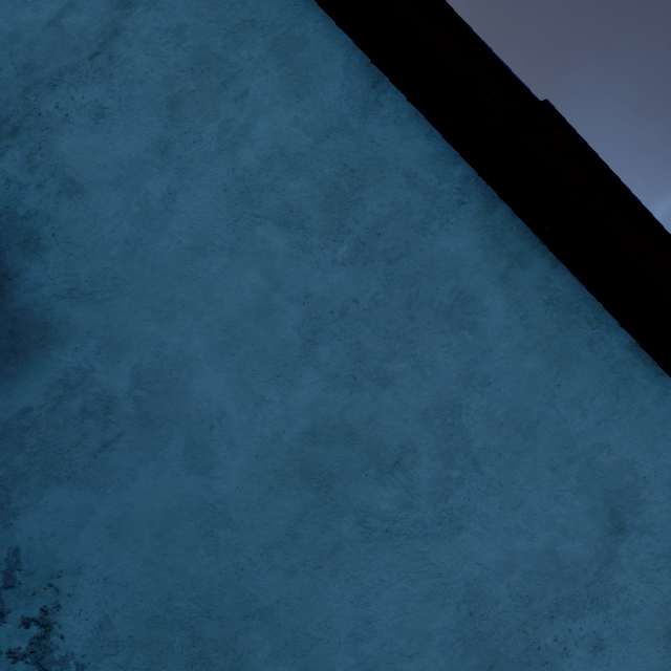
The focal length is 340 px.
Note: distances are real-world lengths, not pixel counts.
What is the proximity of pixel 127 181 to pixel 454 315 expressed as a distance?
1220mm

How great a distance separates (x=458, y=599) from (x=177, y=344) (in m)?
1.29

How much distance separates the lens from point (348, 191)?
117 cm

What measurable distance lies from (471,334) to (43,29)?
1.82 meters

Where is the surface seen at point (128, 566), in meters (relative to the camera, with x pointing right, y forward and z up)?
(-0.69, 1.12, -0.77)

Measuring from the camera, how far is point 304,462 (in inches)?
45.0

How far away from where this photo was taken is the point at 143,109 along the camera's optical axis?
1164mm

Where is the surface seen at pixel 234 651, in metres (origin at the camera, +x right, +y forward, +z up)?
(-0.34, 1.12, -1.06)

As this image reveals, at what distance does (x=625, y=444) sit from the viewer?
117 centimetres

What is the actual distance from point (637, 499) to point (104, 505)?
5.98 feet

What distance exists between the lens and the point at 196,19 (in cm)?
118

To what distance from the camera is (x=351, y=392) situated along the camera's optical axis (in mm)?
1151

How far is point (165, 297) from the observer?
45.2 inches

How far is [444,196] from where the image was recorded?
1.18 metres

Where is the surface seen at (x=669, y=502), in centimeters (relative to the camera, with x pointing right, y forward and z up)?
(116, 116, -58)

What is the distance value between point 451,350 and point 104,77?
1533mm

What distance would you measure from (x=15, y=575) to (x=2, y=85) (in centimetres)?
166

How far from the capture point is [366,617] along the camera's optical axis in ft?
3.72
